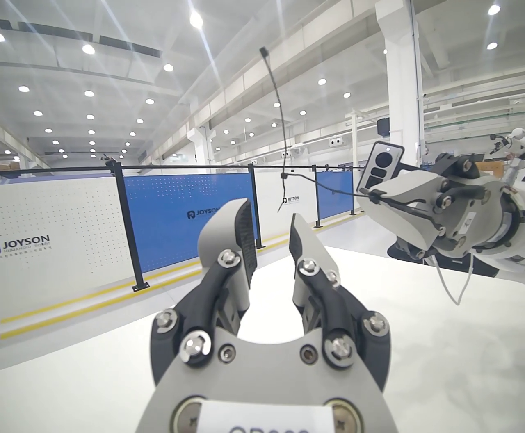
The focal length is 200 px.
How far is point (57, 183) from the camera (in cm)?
148.2
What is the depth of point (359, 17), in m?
3.559
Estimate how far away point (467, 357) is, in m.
0.239
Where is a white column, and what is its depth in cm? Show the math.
Pixel: (400, 61)
Endpoints: (387, 84), (421, 80)
Size in pixels = √((421 - 387)² + (84 - 80)²) = 34 px
Physical size ≈ 66.6 cm
Distance = focal length × physical size / size in pixels = 200 × 66.6 / 34 = 391.8 cm
